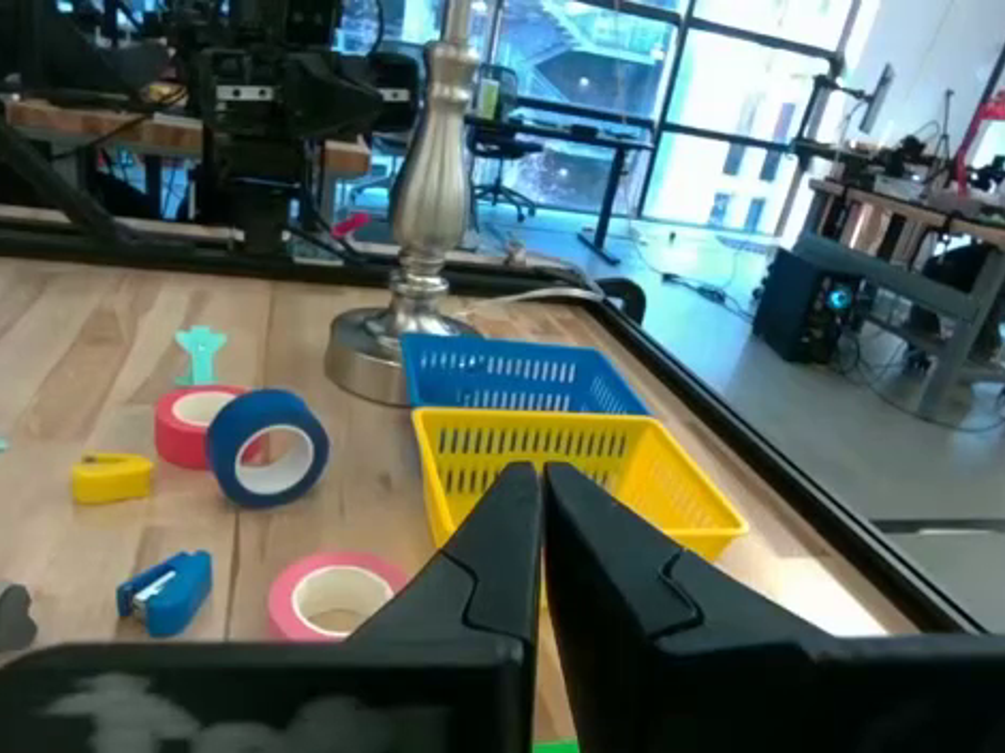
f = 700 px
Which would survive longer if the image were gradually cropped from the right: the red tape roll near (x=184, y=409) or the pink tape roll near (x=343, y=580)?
The red tape roll
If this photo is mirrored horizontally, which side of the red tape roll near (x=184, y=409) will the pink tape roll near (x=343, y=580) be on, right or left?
Left
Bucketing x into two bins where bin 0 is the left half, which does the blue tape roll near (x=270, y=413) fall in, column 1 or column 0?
Column 0
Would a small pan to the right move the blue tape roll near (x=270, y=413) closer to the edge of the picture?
Yes
